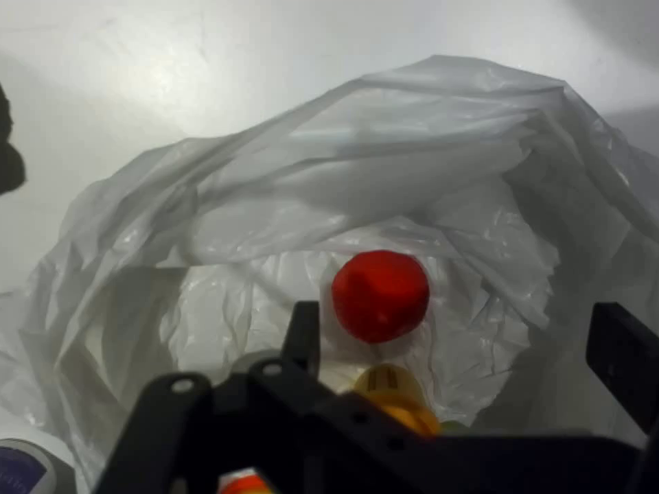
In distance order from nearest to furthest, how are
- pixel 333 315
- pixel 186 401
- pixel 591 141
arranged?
pixel 186 401 → pixel 591 141 → pixel 333 315

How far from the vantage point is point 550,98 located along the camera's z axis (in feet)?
0.577

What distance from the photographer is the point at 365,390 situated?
0.762 ft

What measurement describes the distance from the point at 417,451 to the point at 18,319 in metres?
0.157

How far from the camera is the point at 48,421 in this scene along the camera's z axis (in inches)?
7.40

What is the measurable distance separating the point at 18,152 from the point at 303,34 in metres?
0.141

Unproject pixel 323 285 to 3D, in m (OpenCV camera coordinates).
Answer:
(-0.003, 0.019, 0.253)

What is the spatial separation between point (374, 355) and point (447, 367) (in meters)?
0.040

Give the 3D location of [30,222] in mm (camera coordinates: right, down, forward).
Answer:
(-141, -11, 247)

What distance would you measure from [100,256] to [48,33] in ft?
0.369

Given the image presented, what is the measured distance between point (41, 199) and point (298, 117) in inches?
5.31

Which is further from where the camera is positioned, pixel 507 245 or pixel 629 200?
pixel 507 245

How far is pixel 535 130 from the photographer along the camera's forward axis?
0.190 metres

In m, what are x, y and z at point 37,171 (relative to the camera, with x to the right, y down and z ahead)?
(-0.134, -0.035, 0.242)

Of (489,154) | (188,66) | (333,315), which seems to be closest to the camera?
(489,154)

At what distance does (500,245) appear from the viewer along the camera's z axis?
240mm

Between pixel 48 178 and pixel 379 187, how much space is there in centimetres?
15.6

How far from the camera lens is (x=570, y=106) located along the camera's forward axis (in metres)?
0.175

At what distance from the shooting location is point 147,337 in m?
0.249

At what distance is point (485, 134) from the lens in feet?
0.636

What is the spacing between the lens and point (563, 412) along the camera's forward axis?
258 millimetres

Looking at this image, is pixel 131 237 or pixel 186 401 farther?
pixel 131 237
